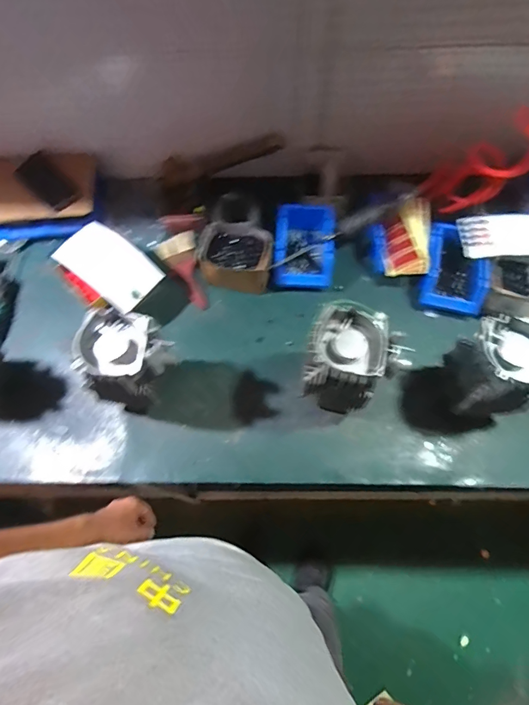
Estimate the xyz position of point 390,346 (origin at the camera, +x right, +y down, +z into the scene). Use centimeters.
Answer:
(20.1, -1.0, 65.5)

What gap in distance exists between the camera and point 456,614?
133.6 centimetres

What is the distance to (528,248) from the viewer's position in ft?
2.745

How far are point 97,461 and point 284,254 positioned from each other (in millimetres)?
569

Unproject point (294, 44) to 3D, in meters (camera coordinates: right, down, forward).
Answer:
(0.057, -0.588, 0.786)

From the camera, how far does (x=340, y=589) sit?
1334 mm

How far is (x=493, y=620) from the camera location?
53.14 inches

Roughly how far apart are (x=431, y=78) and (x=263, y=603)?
1.002 metres

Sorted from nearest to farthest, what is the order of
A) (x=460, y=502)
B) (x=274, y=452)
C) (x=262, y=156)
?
1. (x=274, y=452)
2. (x=262, y=156)
3. (x=460, y=502)

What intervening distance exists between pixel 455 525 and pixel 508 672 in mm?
412

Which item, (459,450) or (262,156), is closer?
(459,450)

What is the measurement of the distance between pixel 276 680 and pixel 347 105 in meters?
0.994

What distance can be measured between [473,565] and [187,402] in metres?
1.211

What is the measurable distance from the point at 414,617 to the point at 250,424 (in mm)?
990

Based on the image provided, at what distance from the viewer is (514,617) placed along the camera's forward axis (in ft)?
4.435

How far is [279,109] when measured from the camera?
898 mm

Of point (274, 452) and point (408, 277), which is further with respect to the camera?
point (408, 277)

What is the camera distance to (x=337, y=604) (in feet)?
4.315

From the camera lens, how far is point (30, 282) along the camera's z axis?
0.946 m

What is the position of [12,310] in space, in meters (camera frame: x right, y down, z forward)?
(-0.570, -0.094, 0.931)

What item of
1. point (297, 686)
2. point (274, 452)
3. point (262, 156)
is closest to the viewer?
point (297, 686)

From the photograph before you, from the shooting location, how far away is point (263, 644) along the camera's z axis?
0.272m

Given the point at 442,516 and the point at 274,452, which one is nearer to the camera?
the point at 274,452
